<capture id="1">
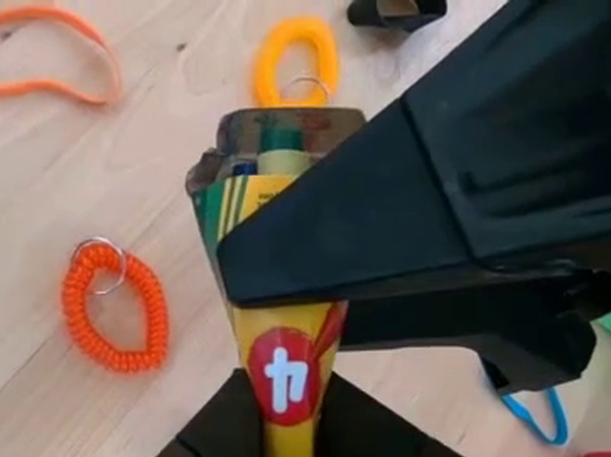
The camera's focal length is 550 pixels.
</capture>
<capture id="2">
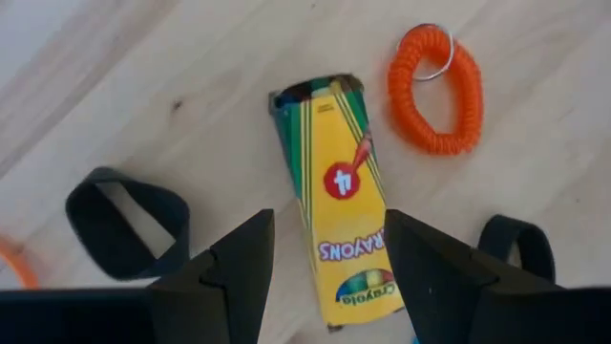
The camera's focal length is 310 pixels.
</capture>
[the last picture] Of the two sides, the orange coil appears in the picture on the right.
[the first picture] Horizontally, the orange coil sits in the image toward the left.
